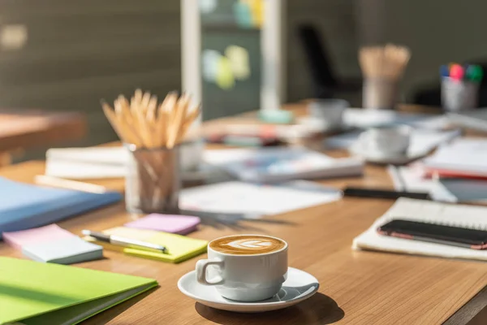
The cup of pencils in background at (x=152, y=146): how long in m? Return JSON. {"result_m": 0.18}
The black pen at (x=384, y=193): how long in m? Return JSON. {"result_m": 0.14}
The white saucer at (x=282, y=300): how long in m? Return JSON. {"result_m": 0.15}
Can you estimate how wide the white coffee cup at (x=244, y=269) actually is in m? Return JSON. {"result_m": 0.07}
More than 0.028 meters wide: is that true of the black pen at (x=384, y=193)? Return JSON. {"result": false}
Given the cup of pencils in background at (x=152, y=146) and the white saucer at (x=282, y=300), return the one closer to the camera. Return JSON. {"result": "white saucer"}
